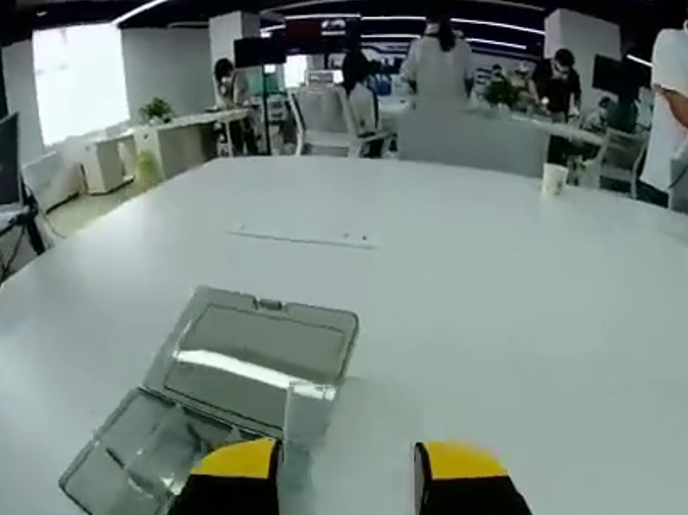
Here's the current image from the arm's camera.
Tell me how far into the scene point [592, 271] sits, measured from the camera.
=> 48.7 cm
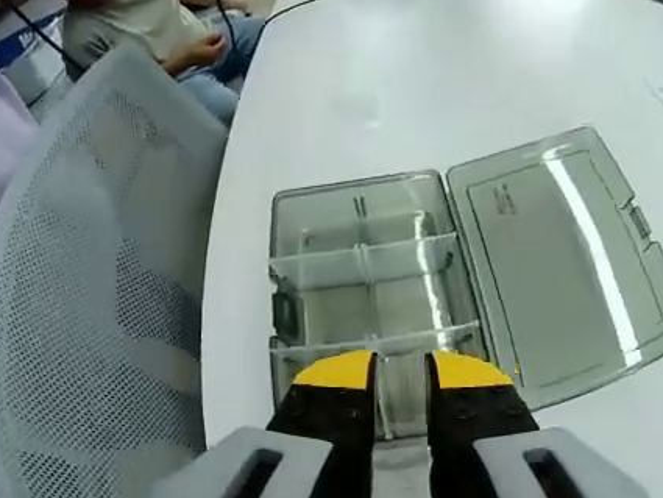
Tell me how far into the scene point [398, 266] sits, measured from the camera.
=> 21.1 cm
